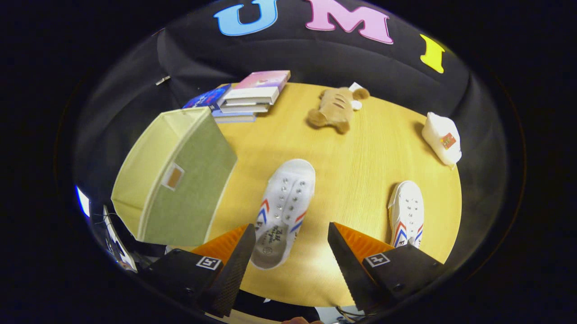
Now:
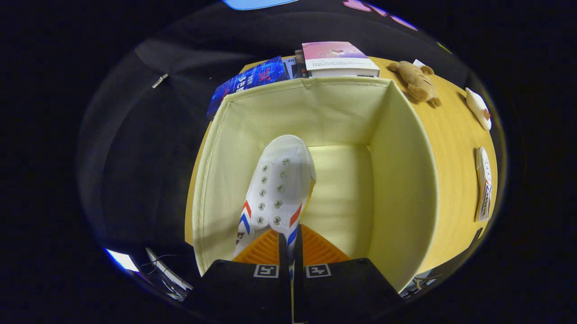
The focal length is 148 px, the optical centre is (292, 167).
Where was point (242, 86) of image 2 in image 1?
[197, 104]
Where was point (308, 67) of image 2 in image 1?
[226, 97]
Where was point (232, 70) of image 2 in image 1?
[214, 86]
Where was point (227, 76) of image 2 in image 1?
[210, 90]
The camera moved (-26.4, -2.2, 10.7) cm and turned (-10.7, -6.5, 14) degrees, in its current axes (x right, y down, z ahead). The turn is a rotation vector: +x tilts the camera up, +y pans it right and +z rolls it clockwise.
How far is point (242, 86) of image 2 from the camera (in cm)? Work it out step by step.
Same point in image 1: (197, 104)
Lens distortion: too large to triangulate
Depth by eye: about 33.7 cm
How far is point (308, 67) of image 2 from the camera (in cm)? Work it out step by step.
Same point in image 1: (226, 97)
Lens distortion: too large to triangulate
Depth by eye: about 24.5 cm
